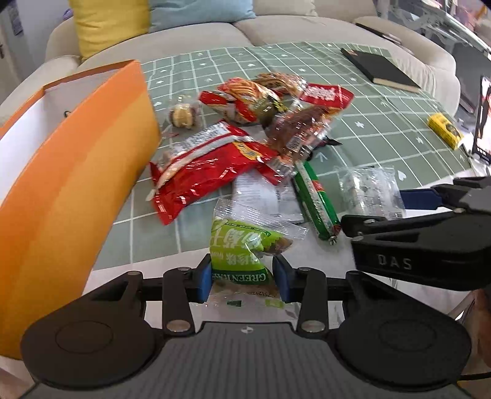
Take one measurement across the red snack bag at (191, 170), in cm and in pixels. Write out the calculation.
True size ≈ 12.6 cm
Edges: (147, 199), (248, 135)
Size in the image = √((248 - 147)² + (199 - 135)²) = 120 px
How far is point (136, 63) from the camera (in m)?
0.182
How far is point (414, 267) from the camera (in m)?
0.082
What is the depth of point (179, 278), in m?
0.092
